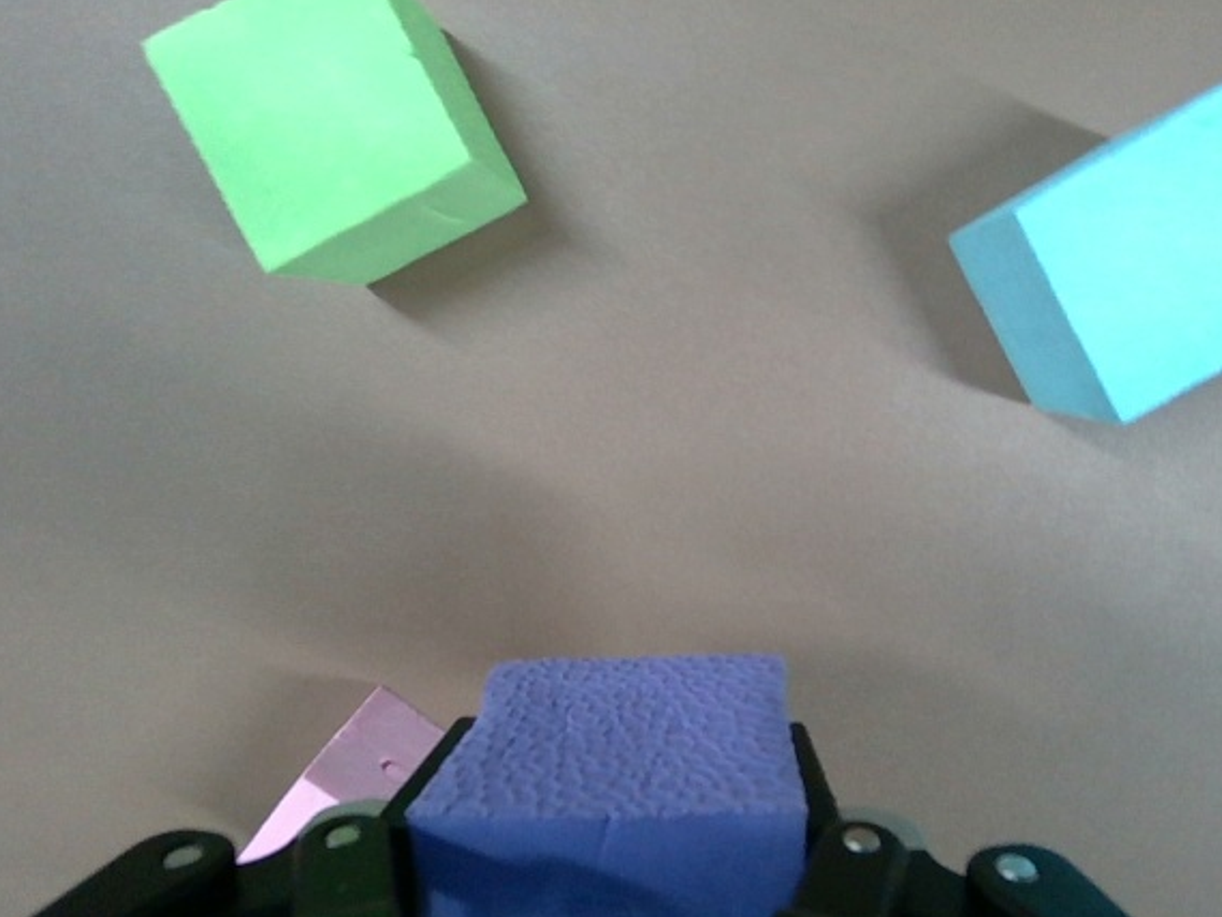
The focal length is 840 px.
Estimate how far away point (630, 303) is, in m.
0.265
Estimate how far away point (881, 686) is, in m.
0.283
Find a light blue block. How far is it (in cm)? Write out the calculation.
Position in the image: (1158, 260)
Edges: (1089, 155), (1204, 378)
Span in the image = sqrt((1204 - 1089)^2 + (378 - 155)^2) = 251 px
Real span: about 6.2 cm
Distance from the camera = focal length * real span / span in the image = 840 * 6.2 / 251 = 20.7 cm
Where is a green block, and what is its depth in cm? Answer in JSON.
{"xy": [323, 99], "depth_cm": 20.0}
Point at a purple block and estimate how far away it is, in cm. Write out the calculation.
Position in the image: (611, 827)
Edges: (409, 824), (804, 814)
Span in the image = sqrt((804 - 409)^2 + (824 - 814)^2) = 395 px
Real span: about 5.7 cm
Distance from the camera = focal length * real span / span in the image = 840 * 5.7 / 395 = 12.1 cm
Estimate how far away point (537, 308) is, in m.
0.266
